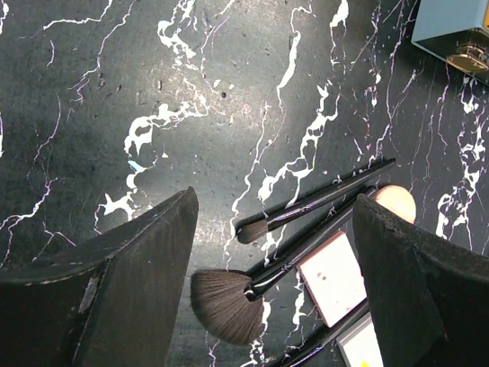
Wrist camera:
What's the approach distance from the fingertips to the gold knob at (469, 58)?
7 inches
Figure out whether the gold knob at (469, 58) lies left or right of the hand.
right
